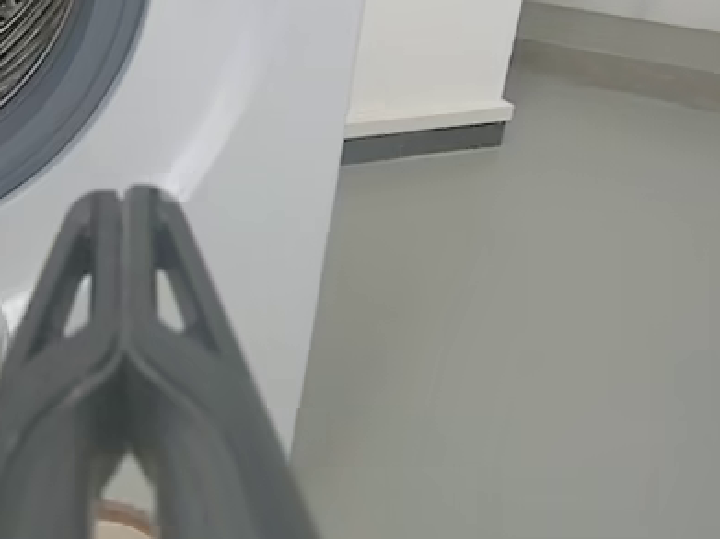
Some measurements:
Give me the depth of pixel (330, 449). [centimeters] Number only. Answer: 85.9
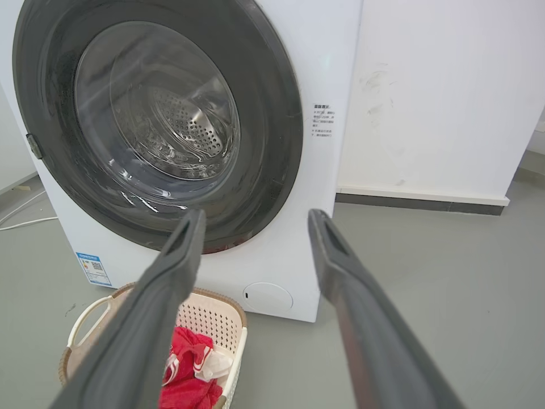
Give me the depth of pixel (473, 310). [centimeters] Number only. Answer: 73.7
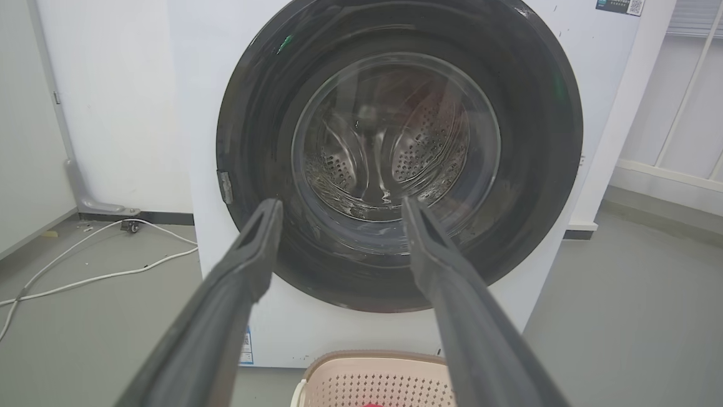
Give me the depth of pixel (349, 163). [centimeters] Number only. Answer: 49.3
